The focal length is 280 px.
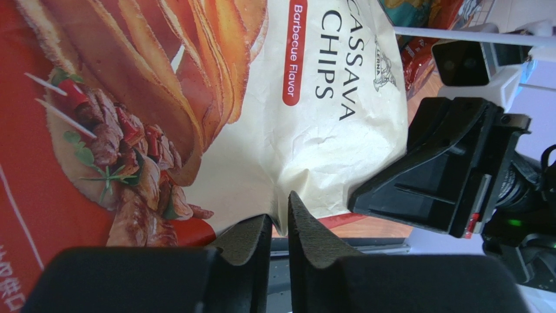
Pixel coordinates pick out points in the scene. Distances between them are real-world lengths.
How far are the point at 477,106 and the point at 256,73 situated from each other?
16.7 cm

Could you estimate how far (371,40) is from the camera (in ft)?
0.447

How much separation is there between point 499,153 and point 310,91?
0.516 feet

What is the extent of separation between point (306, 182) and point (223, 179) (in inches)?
1.75

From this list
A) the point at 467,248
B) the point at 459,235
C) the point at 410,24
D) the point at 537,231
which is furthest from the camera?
the point at 467,248

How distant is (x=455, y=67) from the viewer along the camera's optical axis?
220 mm

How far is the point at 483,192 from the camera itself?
19.6cm

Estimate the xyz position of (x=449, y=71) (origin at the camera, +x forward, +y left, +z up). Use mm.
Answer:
(225, -135, 70)

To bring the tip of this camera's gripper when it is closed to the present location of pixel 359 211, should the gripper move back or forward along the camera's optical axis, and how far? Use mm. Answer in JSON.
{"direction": "forward", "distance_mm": 35}

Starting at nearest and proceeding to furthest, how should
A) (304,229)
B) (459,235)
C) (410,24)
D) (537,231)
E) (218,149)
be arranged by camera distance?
(304,229) → (218,149) → (459,235) → (537,231) → (410,24)

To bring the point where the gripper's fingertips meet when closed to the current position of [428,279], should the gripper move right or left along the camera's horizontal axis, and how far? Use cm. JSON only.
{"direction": "right", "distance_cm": 1.7}

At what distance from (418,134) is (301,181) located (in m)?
0.125

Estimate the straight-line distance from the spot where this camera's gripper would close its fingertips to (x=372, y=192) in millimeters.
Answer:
69

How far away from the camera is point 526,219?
251 mm

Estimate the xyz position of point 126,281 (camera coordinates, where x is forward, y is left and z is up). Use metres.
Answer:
(0.031, 0.017, -0.014)

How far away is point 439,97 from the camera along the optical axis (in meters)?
0.224

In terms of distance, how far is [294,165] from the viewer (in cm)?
13.4

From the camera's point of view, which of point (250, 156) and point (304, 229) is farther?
point (250, 156)

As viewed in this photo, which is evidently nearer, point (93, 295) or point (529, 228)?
point (93, 295)

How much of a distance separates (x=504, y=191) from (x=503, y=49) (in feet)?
0.352

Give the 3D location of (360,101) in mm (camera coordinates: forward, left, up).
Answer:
(145, -40, 30)

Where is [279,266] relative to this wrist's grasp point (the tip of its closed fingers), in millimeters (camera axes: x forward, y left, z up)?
(293, 2, -149)

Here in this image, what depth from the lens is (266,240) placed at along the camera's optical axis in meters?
0.112

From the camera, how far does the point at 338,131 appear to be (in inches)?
5.70

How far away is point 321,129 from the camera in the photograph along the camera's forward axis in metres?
0.138

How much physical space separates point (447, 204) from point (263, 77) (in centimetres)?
16.7

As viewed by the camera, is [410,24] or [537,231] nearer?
[537,231]
